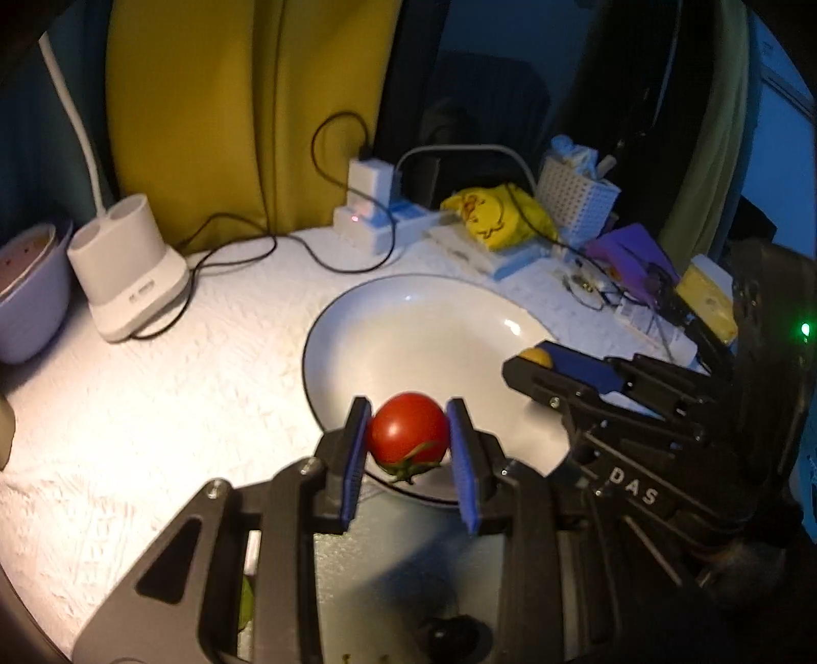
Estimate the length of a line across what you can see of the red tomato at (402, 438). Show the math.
Actual size ≈ 2.9 cm
Edge pixels: (372, 456), (445, 414)
Apparent size = √((445 - 372)² + (456 - 414)²) = 84 px
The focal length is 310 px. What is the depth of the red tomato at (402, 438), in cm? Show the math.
Depth = focal length · actual size / apparent size = 310 · 2.9 / 84 = 10.7 cm
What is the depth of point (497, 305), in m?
0.246
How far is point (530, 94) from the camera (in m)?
0.434
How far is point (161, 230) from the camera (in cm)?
22.6
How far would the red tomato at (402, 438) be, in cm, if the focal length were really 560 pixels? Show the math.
Depth = focal length · actual size / apparent size = 560 · 2.9 / 84 = 19.3 cm
